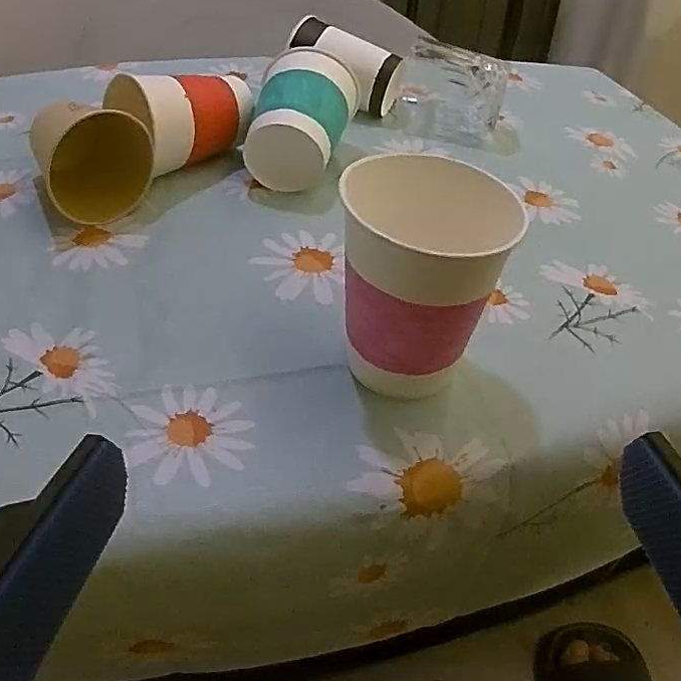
The paper cup at 432,228 is approximately 60 mm in width.
The depth at the paper cup at 432,228 is 273 mm.
The estimate for the length of the paper cup at 432,228 is 103 mm.
